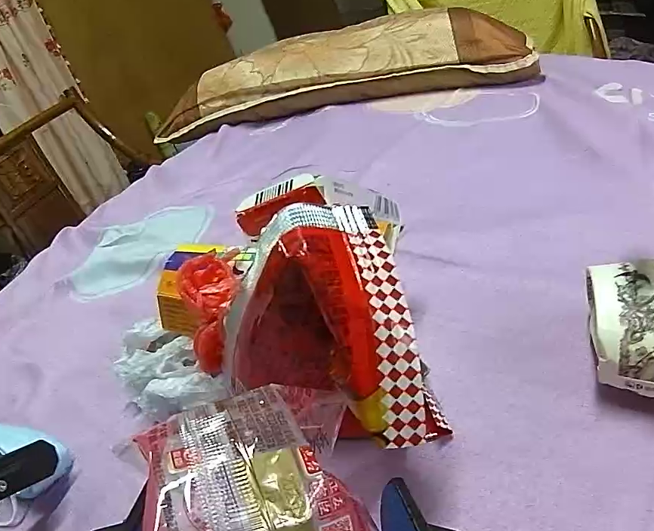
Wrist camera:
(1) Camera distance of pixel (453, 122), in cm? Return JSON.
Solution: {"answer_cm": 46.4}
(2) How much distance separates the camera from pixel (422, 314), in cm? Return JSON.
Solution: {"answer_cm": 22.5}
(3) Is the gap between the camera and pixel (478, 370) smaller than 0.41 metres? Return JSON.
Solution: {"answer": true}
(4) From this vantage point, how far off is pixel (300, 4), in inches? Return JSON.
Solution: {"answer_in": 88.0}
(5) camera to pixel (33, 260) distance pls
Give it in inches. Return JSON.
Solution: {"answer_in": 19.1}
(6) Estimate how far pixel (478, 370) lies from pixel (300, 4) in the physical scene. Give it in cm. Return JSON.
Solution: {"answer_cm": 253.3}
